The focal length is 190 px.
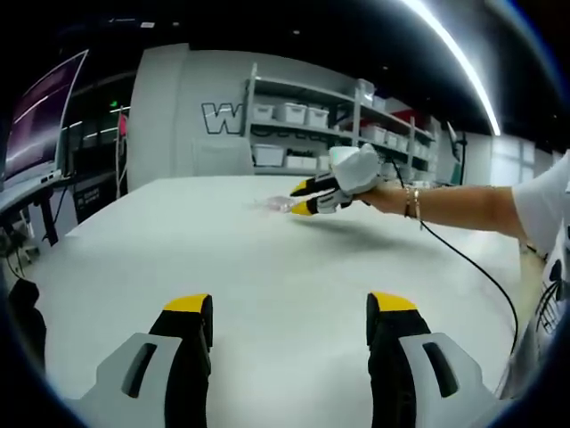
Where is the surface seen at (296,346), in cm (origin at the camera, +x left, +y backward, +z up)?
(-0.6, -13.9, -11.6)

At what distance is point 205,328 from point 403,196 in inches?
14.32

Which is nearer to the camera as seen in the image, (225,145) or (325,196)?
(325,196)

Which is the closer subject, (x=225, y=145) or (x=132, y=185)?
(x=225, y=145)

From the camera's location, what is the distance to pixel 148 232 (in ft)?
1.025

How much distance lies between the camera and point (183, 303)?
3.41 inches

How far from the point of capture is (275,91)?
7.128 feet

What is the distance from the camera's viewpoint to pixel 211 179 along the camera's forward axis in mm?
936

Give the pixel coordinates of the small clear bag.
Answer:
[272, 204]

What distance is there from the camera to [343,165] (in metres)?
0.295

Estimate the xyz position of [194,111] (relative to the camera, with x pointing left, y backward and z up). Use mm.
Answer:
(1412, -2258, 1548)

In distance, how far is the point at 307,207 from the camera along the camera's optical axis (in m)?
0.398

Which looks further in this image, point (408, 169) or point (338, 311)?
point (408, 169)

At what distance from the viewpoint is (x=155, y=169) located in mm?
2344

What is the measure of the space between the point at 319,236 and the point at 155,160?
3008mm

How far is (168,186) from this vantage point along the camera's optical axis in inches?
28.98

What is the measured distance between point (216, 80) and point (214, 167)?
6.126 feet

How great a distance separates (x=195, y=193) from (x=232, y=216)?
1.015ft
